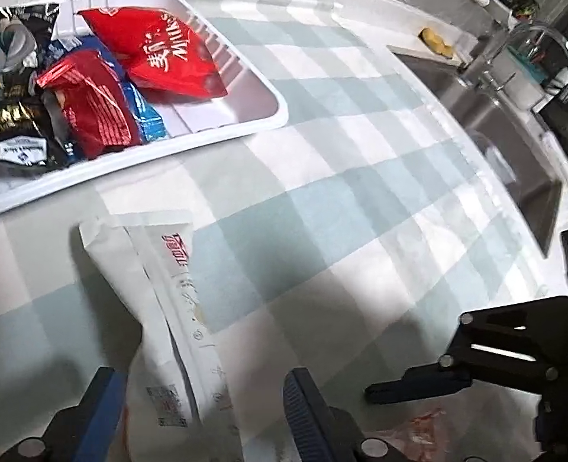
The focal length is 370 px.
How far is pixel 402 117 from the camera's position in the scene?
1.279 feet

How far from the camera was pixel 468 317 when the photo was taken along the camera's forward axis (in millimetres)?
188

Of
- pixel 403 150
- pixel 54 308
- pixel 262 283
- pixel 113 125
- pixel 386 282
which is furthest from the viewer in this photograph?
pixel 403 150

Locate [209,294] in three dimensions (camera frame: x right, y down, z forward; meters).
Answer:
(-0.037, 0.031, 0.178)

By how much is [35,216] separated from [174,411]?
0.120 metres

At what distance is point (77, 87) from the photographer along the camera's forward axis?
15.3 cm

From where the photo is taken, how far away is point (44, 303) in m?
0.137

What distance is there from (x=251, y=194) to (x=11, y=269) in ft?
0.466

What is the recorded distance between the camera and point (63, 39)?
0.192 metres

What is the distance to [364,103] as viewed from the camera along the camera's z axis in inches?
14.25

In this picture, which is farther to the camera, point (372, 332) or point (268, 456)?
point (372, 332)

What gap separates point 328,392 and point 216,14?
362 mm

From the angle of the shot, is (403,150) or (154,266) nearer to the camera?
(154,266)

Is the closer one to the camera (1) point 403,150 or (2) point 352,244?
(2) point 352,244

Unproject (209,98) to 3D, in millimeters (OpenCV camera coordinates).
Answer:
(-50, -98, 254)

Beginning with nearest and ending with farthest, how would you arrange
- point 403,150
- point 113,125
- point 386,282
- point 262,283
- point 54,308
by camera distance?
point 54,308 → point 113,125 → point 262,283 → point 386,282 → point 403,150

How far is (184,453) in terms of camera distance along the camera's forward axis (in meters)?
0.113

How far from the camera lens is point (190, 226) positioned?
17.9 cm

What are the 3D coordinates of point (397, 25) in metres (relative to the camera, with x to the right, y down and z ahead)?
(0.245, -0.410, 0.628)

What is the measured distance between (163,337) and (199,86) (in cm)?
16.8

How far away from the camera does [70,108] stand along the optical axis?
16.1cm

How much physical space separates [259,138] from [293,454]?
0.200 m

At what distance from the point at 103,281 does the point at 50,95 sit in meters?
0.105
